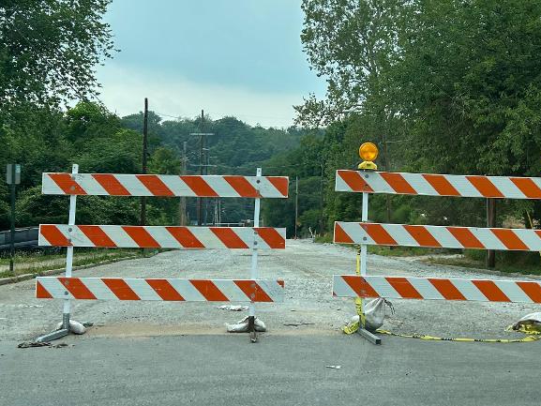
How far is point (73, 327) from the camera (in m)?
7.102
